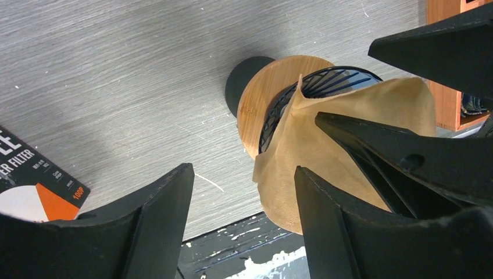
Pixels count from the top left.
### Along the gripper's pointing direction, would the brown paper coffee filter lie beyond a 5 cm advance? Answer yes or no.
no

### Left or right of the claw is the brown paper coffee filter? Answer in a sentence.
To center on the brown paper coffee filter, the arm must translate right.

